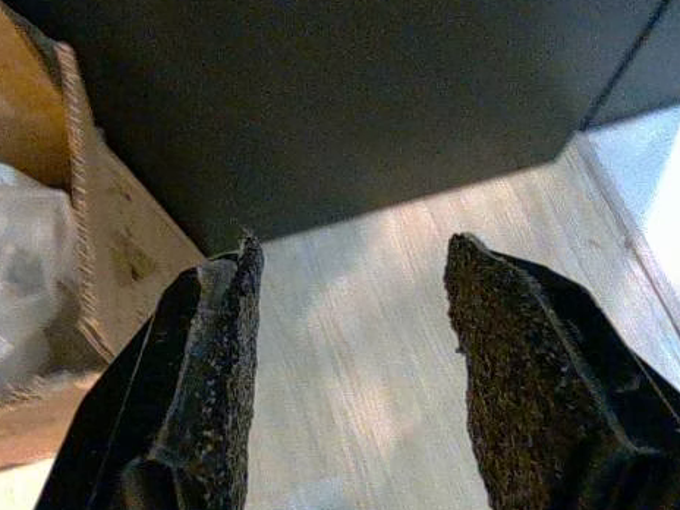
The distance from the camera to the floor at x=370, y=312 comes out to seventy centimetres.
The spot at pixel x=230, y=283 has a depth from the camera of eight centimetres.
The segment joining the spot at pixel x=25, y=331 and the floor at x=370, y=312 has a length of forty-six centimetres.
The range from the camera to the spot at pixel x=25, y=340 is twenty-eight centimetres.
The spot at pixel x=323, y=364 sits sixty-nine centimetres from the camera.
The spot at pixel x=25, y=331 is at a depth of twenty-eight centimetres.
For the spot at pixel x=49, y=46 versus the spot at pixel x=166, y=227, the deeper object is the spot at pixel x=166, y=227.
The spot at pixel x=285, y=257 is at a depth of seventy-two centimetres.
